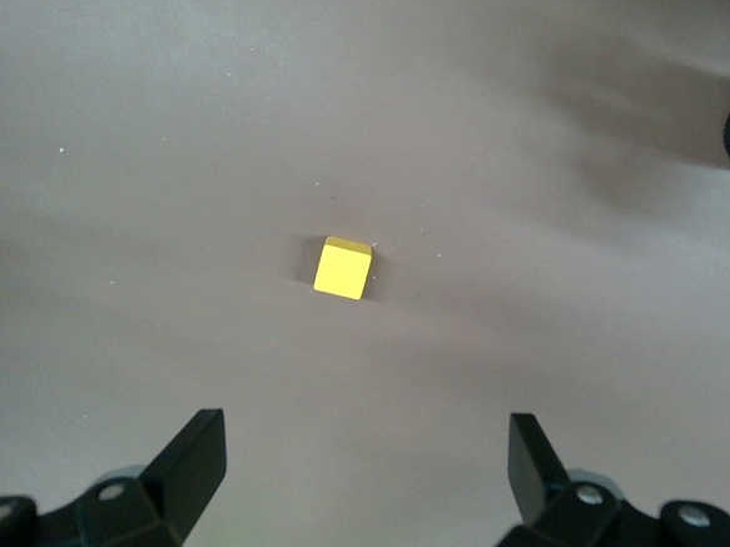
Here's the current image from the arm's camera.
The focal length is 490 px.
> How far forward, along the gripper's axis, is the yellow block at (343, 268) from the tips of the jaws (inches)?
13.0
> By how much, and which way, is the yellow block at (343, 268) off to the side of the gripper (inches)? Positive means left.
1.9
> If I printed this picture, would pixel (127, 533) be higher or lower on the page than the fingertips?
lower
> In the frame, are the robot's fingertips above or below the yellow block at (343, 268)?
below
